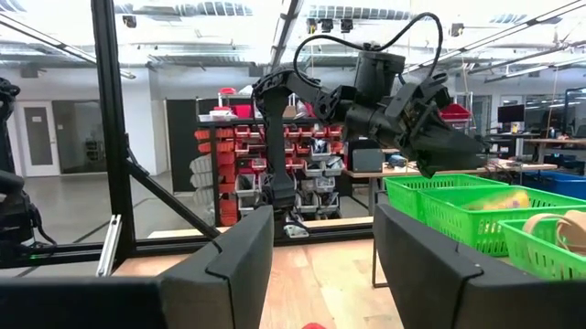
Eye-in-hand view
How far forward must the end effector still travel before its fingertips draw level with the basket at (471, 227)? 0.174 metres or so.
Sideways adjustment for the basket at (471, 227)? Just about 0.176 metres right.
